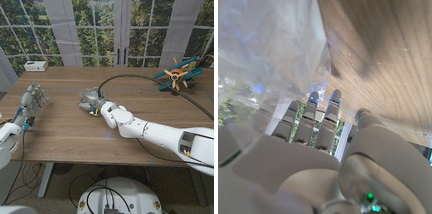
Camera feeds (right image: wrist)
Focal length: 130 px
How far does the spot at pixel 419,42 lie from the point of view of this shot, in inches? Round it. Its depth is about 4 inches.
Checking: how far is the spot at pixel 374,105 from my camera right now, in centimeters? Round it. Somewhere near 26 centimeters.
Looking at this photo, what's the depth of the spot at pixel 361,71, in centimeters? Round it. That's 16 centimeters.
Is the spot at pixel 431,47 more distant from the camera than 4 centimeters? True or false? True
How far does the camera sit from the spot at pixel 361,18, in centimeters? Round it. 9 centimeters or so.
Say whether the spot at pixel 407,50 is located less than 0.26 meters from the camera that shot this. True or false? True
